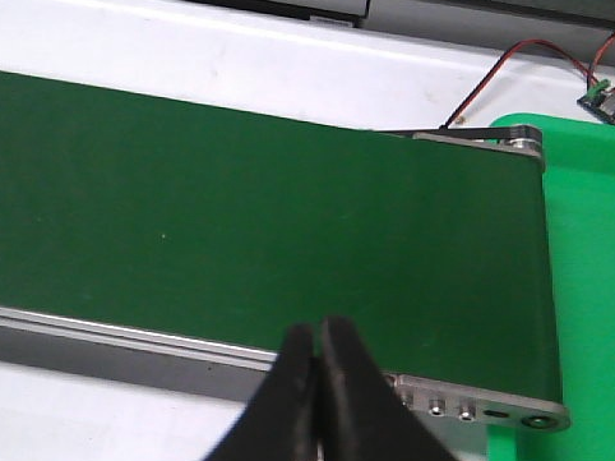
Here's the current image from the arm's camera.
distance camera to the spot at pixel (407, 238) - 33.0 cm
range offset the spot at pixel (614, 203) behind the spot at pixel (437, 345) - 13.9 cm
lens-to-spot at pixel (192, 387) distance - 33.8 cm
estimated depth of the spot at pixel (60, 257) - 30.8 cm
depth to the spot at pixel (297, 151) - 35.8 cm
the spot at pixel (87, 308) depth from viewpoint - 29.5 cm
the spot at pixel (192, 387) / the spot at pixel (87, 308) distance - 7.6 cm
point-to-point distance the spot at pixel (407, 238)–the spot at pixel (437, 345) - 6.0 cm
